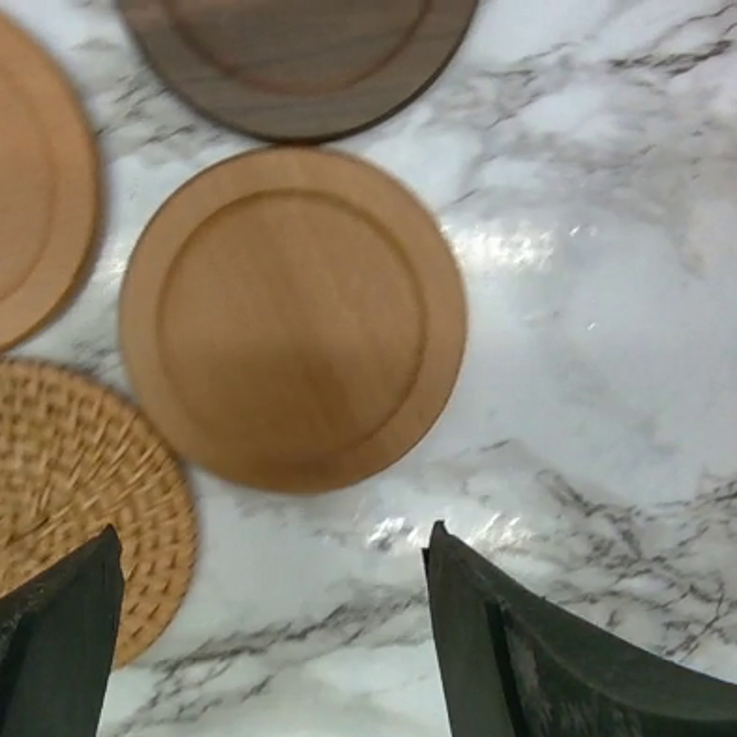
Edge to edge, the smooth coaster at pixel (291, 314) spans 0.09 m.
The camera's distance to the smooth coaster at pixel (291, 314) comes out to 0.19 m.
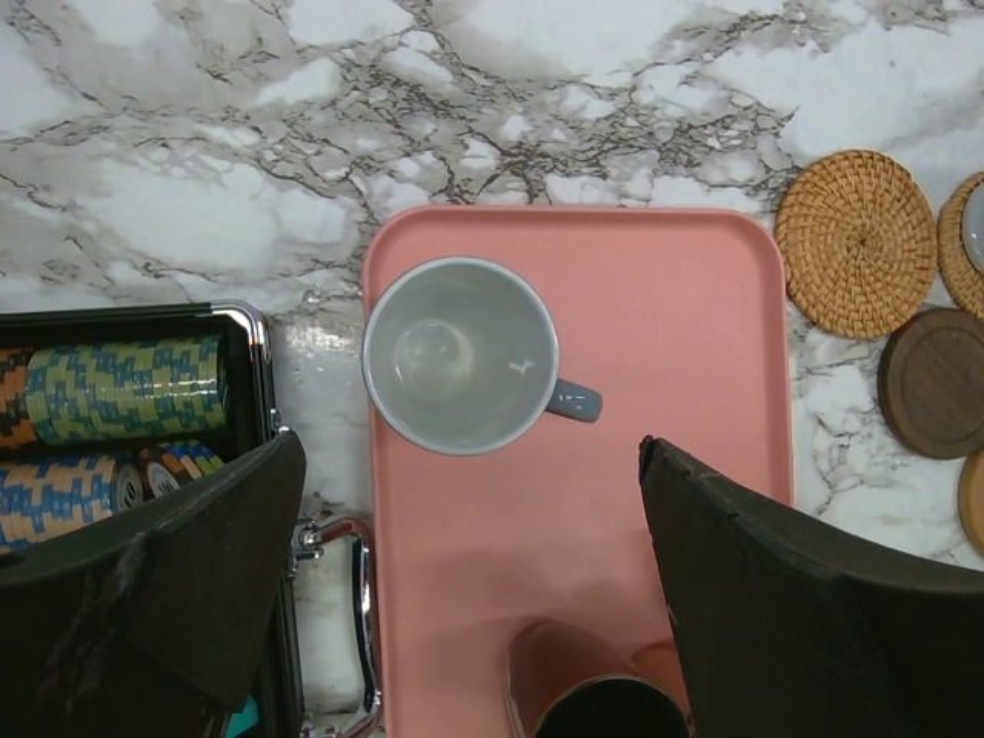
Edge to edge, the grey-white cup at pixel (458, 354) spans 0.07 m.
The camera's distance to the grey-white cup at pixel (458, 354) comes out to 0.29 m.
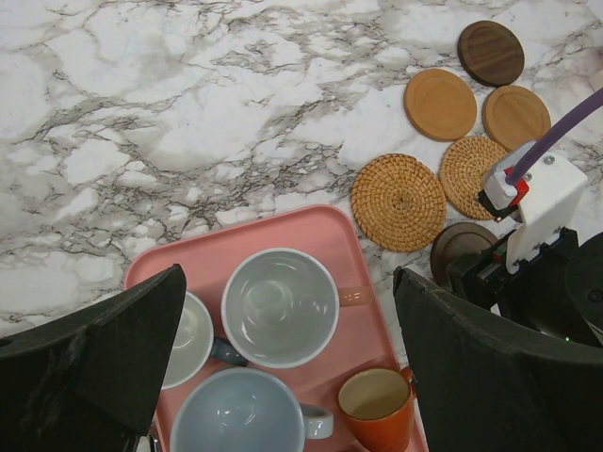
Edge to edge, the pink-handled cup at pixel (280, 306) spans 0.08 m.
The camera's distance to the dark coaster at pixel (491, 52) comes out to 0.45 m.
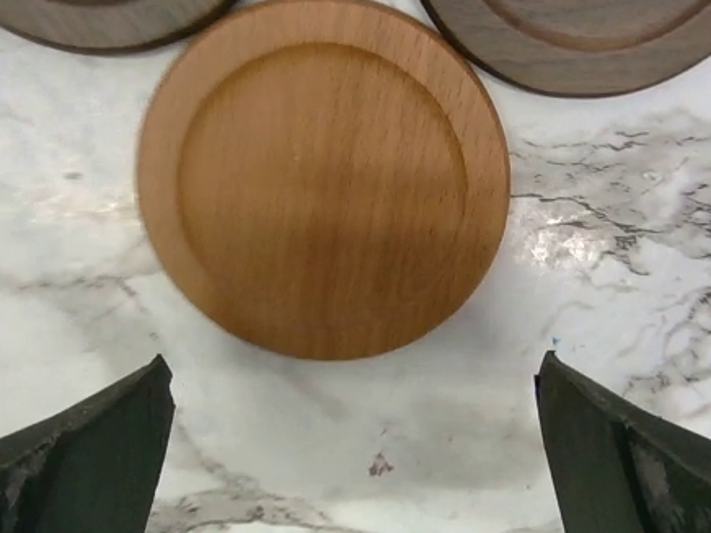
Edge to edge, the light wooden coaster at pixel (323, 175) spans 0.09 m.
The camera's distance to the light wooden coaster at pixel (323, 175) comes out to 0.15 m.
